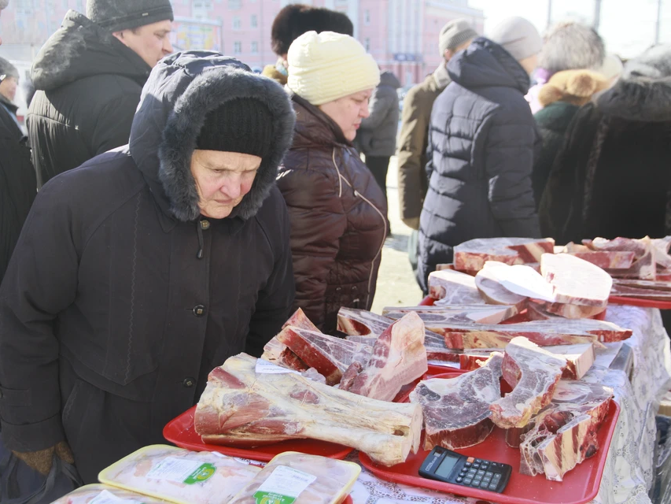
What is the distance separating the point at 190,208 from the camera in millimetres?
1854

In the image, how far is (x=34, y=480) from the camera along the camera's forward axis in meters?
2.02

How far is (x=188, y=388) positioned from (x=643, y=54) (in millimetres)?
3370

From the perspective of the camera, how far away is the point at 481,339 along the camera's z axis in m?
2.14

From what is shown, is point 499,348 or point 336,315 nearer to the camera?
point 499,348

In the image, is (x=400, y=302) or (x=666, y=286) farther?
(x=400, y=302)

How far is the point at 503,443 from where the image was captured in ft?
5.26

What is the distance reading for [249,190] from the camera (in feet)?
6.63

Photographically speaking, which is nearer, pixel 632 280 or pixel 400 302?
pixel 632 280

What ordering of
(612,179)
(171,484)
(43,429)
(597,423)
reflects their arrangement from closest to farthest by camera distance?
1. (171,484)
2. (597,423)
3. (43,429)
4. (612,179)

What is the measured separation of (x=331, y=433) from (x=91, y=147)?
1.86 m

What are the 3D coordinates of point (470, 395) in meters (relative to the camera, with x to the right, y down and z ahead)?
(0.34, 0.36, 1.71)

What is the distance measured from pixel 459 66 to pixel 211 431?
2.80 metres

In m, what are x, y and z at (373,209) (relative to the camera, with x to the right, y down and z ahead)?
(0.15, -0.17, 2.74)

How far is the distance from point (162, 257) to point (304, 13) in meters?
2.77

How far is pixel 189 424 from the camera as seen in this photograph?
1.71m

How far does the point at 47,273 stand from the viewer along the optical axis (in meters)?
1.80

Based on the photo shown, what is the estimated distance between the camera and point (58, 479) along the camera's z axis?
2.00 meters

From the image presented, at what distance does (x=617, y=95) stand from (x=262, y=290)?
2.75 m

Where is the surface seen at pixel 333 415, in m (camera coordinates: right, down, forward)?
(-0.01, 0.37, 1.56)

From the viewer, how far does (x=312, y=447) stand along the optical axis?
61.6 inches

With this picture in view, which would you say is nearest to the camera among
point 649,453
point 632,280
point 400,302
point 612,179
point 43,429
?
point 43,429

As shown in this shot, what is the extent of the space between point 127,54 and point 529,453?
239cm
